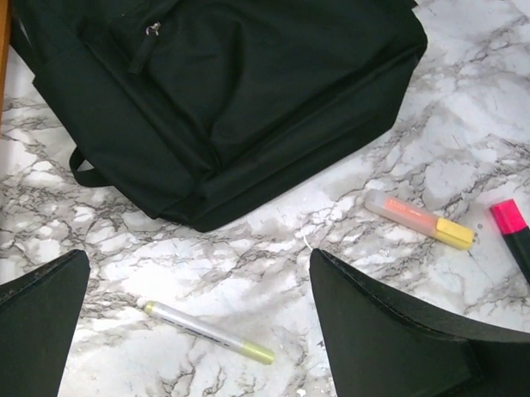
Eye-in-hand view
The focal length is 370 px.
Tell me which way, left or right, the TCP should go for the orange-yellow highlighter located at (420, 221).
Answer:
right
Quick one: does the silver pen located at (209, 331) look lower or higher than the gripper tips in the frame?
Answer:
lower
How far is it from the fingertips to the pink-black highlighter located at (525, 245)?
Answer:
41.1 cm
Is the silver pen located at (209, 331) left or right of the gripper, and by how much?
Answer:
right by 0.2 cm
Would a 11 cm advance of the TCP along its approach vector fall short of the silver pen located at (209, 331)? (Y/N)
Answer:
N
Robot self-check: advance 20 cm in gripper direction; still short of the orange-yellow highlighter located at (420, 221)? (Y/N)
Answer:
N
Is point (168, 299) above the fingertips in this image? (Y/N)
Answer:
N
